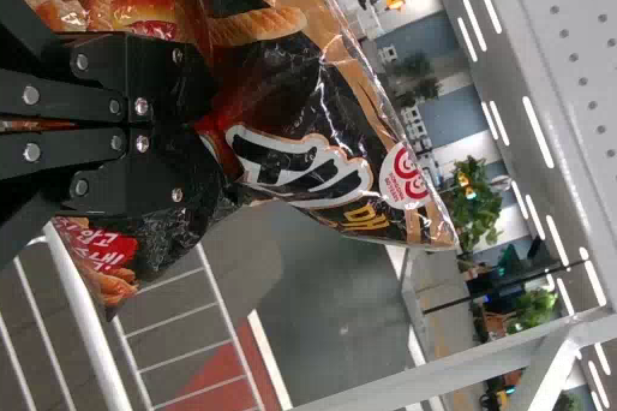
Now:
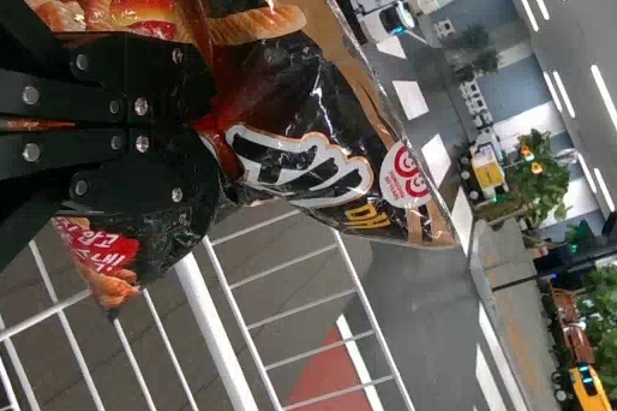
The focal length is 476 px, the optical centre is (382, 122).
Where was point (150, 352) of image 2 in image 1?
[33, 346]
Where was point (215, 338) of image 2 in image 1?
[81, 314]
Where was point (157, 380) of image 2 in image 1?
[38, 373]
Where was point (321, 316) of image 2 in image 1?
[221, 323]
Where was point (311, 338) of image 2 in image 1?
[209, 343]
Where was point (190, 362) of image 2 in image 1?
[75, 358]
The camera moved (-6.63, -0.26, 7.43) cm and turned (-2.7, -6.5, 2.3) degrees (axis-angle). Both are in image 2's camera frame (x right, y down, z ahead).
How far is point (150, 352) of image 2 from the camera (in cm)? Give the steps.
Match in image 1: (33, 346)
Lens distortion: small
Without the rotation = (33, 346) rotated by (2.7, 6.5, -2.3) degrees = (124, 316)
Shift in y = 316 - 352 = -36 px
Pixels from centre = 316 - 122 = 194 px
Depth = (focal length × move down - pixels from centre × move ahead) / shift = (476 × (-0.26) - 194 × 7.43) / (-36) = (-123.76 - 1441.42) / (-36) = -1565.18 / (-36) = 43.5 cm
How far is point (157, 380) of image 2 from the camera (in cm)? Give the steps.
Match in image 1: (38, 373)
Lens distortion: small
Without the rotation = (38, 373) rotated by (2.7, 6.5, -2.3) degrees = (129, 340)
Shift in y = 340 - 380 = -40 px
Pixels from centre = 340 - 122 = 218 px
Depth = (focal length × move down - pixels from centre × move ahead) / shift = (476 × (-0.26) - 218 × 7.43) / (-40) = (-123.76 - 1619.74) / (-40) = -1743.5 / (-40) = 43.6 cm
